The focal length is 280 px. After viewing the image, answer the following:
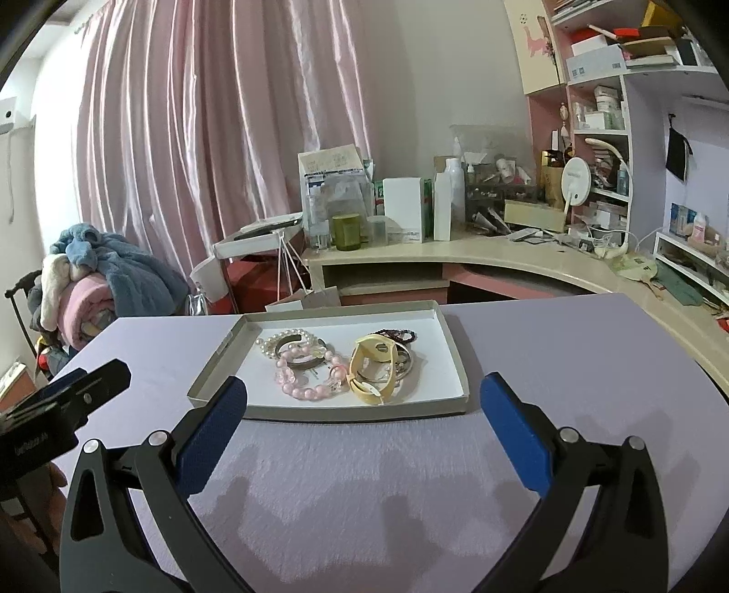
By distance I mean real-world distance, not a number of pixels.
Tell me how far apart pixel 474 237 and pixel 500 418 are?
81.6cm

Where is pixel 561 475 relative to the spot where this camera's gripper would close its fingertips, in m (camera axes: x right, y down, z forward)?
(0.049, 0.009, -0.082)

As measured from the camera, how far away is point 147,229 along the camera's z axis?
41.37 inches

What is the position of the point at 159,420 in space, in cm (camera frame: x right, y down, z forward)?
(-24.9, 15.1, 25.1)

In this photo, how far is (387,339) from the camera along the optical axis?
0.31 m

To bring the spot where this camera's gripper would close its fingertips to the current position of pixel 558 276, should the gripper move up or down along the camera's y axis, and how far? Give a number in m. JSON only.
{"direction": "up", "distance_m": 0.083}

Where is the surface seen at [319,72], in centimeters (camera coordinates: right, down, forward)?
(-17.3, -87.0, 82.6)

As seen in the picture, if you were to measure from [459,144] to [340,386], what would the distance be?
1.01m

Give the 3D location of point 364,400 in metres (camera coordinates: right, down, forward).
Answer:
(0.001, 0.105, 0.272)

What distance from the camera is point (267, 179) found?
95.1 centimetres

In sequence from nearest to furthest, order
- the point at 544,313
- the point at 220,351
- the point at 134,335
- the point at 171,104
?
the point at 220,351 < the point at 544,313 < the point at 134,335 < the point at 171,104

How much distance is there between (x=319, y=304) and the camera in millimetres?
741

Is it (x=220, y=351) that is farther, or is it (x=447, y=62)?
(x=447, y=62)

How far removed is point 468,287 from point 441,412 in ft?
2.10

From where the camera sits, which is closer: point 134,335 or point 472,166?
point 134,335

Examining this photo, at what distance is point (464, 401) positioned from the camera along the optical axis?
232mm

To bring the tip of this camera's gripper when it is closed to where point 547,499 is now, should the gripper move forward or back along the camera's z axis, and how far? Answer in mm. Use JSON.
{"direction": "back", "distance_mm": 87}

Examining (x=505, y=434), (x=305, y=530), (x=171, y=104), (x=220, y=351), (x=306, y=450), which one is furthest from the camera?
(x=171, y=104)

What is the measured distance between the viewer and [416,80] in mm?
851

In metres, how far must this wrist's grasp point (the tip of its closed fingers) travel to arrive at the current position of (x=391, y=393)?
0.16

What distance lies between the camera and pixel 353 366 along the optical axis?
30.4cm

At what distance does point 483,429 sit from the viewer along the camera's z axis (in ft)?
0.73

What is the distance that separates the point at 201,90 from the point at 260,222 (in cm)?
64.8

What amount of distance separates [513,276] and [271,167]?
2.966 ft

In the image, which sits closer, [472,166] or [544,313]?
[544,313]

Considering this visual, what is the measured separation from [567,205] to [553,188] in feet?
0.40

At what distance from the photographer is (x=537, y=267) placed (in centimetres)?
58.4
